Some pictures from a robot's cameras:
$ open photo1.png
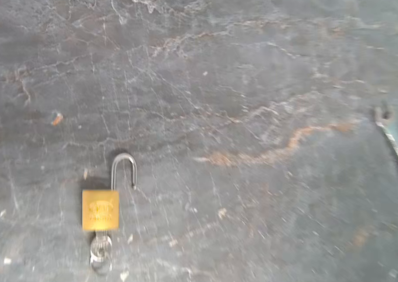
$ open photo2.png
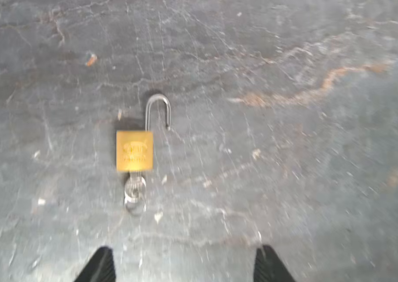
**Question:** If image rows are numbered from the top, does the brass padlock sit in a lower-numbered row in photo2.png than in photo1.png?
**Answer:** Yes.

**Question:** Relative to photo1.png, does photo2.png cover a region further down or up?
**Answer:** Down.

